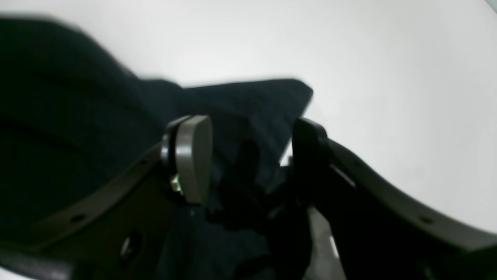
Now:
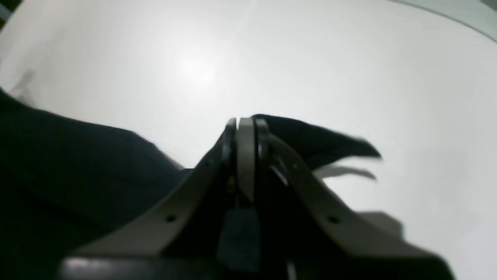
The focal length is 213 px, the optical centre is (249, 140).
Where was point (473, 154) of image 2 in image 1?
[393, 43]
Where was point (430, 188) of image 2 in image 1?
[356, 74]
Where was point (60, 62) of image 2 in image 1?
out of view
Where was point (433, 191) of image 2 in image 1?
[358, 76]
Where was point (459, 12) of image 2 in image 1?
out of view
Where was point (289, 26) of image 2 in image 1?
out of view
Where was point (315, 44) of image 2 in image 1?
out of view
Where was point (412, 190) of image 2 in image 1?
[342, 76]
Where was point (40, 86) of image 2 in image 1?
out of view
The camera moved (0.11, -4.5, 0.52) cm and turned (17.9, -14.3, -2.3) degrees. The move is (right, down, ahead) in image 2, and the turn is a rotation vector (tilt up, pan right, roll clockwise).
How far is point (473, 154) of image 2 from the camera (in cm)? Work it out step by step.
Same point in image 1: (393, 43)
Lens distortion: too large to triangulate
Depth ≈ 21.2 cm
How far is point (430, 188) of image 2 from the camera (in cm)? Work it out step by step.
Same point in image 1: (356, 74)
Lens distortion: small
Without the rotation = (356, 74) rotated by (-17.9, 14.3, 2.3) degrees = (428, 144)
Shift in y = 144 - 188 = -44 px
Pixels from centre = 144 - 140 = 4 px
Depth = (focal length × move down - pixels from centre × move ahead) / shift = (213 × (-4.5) - 4 × 0.52) / (-44) = (-958.5 - 2.08) / (-44) = -960.58 / (-44) = 21.8 cm
